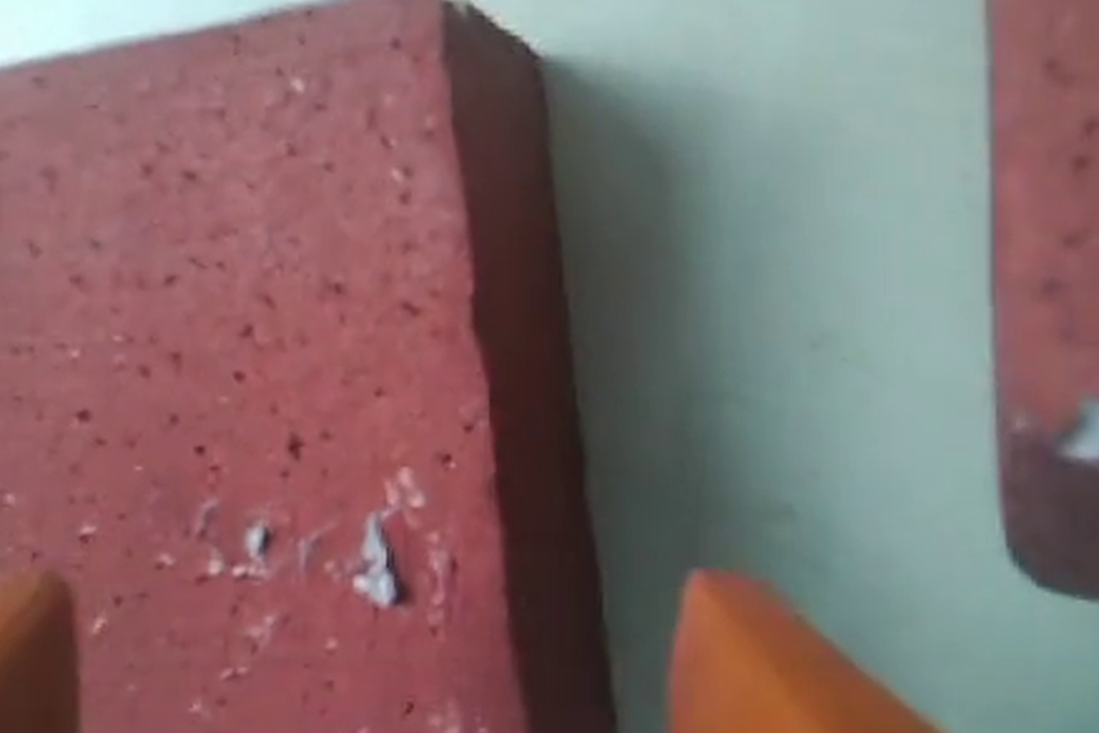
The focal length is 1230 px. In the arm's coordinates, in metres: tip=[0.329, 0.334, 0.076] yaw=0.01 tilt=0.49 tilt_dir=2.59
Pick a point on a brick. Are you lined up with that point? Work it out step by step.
Brick: pixel (161, 317)
Going straight down, the gripper lands at: (521, 549)
Offset right in the picture ≈ -0.051 m
Offset up in the picture ≈ 0.028 m
Picture right, in the arm's axes = (cos(yaw), sin(yaw)) = (cos(0.01), sin(0.01)) = (1.000, 0.010)
Picture up, in the arm's axes = (-sin(yaw), cos(yaw)) = (-0.010, 1.000)
Move = offset right × picture right + offset up × picture up = -0.051 × (1.000, 0.010) + 0.028 × (-0.010, 1.000) = (-0.051, 0.027) m
Target = tip + move = (0.329, 0.334) + (-0.051, 0.027) = (0.278, 0.361) m
Length of the move = √((-0.051)² + 0.027²) = 0.058 m
Lined up (within 0.02 m)? 0.058 ≥ 0.02, so no
